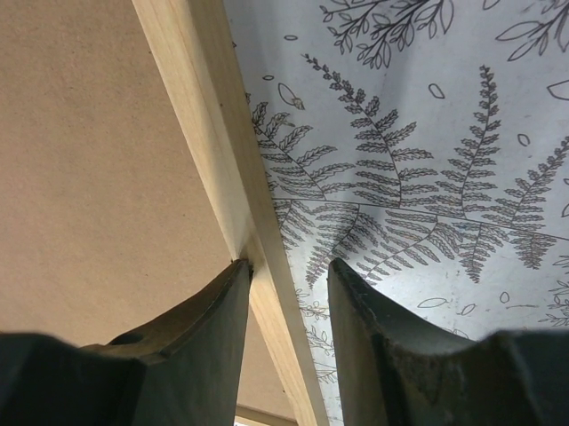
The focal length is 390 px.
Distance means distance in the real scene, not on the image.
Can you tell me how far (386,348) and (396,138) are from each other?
0.212 feet

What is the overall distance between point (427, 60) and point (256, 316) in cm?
13.3

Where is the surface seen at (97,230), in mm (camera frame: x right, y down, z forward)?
(-91, 9, 187)

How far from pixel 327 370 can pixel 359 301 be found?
0.14 m

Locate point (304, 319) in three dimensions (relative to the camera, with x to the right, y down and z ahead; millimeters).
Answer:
(10, 54, 191)

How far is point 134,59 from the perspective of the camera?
0.382 ft

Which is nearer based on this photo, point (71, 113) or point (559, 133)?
point (559, 133)

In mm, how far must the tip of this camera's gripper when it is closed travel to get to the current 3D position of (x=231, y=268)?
29

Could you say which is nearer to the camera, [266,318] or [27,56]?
[27,56]

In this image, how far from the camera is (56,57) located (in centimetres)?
12.5

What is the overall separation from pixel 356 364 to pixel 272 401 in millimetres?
210

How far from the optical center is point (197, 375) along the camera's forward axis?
0.07 m

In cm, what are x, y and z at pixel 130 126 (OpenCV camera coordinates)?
(-5.4, -3.0, 13.5)

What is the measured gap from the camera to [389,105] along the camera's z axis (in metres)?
0.10

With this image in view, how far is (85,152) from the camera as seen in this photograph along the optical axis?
152 mm

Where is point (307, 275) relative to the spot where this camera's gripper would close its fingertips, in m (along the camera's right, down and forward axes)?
(0.008, 0.007, 0.017)

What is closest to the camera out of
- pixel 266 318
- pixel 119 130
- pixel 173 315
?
pixel 173 315

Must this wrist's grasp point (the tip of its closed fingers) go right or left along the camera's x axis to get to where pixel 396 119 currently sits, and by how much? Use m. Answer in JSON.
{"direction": "right", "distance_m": 0.029}

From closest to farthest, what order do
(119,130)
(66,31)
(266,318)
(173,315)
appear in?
(173,315) → (66,31) → (119,130) → (266,318)

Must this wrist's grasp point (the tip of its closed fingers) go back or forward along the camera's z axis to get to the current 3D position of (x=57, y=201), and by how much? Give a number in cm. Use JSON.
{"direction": "forward", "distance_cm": 3.2}

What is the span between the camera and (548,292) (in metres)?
0.13

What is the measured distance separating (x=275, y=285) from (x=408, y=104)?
0.295 ft

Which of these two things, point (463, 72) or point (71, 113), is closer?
point (463, 72)

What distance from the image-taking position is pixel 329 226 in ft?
0.46

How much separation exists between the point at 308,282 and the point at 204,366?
0.327 ft

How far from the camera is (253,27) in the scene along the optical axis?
10.0 centimetres

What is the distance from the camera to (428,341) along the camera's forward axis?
69mm
